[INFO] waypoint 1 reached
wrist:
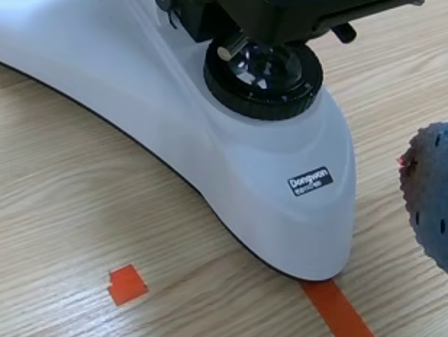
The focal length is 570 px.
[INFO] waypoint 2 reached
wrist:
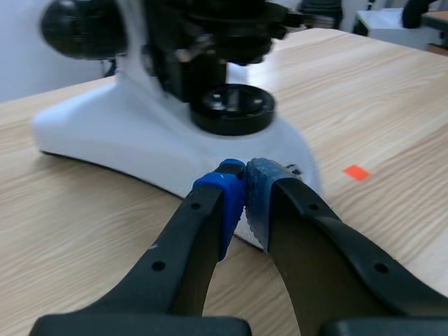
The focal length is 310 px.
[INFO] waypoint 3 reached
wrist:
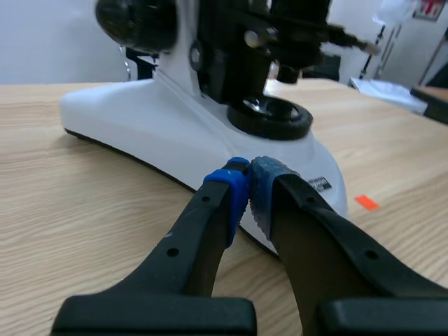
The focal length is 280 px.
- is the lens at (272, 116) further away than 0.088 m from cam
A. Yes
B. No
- A
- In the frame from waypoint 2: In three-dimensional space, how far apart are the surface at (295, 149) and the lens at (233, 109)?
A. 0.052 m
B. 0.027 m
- A
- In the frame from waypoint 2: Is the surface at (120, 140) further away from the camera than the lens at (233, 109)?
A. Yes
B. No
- A
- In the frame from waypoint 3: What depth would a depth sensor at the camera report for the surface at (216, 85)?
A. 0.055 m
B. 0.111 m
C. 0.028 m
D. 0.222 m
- D
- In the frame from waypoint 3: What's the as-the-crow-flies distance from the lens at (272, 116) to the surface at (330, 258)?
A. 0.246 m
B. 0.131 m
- B
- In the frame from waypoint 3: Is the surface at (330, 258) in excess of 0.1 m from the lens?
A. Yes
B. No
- B
